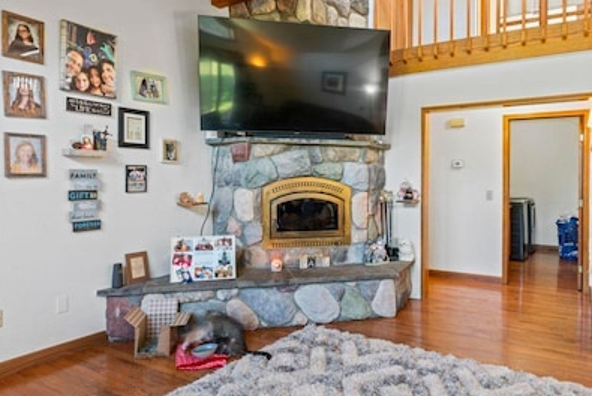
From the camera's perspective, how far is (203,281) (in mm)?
3405

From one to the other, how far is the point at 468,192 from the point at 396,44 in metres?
1.97

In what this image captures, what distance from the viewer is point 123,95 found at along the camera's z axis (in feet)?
11.0

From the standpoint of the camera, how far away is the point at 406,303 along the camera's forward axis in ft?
13.1

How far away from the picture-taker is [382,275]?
11.7 feet

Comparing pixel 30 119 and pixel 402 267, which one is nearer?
pixel 30 119

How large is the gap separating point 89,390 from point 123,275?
3.09 ft

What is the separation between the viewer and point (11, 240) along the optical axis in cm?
283

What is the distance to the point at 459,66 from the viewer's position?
3866 millimetres

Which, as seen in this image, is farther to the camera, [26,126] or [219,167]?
[219,167]

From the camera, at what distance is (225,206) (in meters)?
3.92

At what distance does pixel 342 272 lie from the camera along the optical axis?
143 inches

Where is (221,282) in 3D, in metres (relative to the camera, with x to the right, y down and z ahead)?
(-0.56, 0.65, 3.40)

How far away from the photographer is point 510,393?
219cm

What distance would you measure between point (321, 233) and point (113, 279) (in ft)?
5.63

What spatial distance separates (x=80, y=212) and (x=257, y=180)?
1356mm

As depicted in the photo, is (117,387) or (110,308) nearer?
(117,387)

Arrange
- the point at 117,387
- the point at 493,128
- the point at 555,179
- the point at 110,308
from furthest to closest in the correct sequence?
the point at 555,179 > the point at 493,128 > the point at 110,308 > the point at 117,387

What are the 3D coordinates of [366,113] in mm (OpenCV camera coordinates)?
(668, -787, 3895)

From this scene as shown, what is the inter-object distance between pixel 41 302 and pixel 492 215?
14.4 feet

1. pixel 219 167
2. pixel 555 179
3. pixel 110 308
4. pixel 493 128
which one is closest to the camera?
pixel 110 308

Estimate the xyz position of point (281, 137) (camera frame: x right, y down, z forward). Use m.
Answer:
(-0.11, -0.54, 3.79)

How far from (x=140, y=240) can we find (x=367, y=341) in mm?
1902
